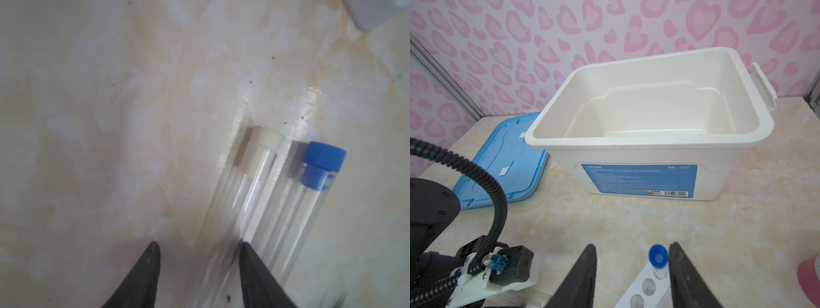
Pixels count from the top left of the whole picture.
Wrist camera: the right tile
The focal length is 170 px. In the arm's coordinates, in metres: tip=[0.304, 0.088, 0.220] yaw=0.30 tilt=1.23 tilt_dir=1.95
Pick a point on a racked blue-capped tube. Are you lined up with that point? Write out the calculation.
Racked blue-capped tube: pixel (658, 257)
Where the gripper would land, going straight down: (656, 294)
Gap right in the picture ≈ 0.013 m
Gap up in the picture ≈ 0.011 m
Picture right, in the arm's axes = (cos(yaw), sin(yaw)) = (cos(0.30), sin(0.30)) = (0.955, 0.296)
Picture up, in the arm's axes = (-sin(yaw), cos(yaw)) = (-0.296, 0.955)
Move = gap right * picture right + gap up * picture up = 0.013 * (0.955, 0.296) + 0.011 * (-0.296, 0.955) = (0.009, 0.014) m
Goal = tip + move = (0.304, 0.088) + (0.009, 0.014) = (0.313, 0.102) m
Length of the move = sqrt(0.009^2 + 0.014^2) = 0.017 m
Lined up (within 0.02 m)? 0.017 < 0.02, so yes
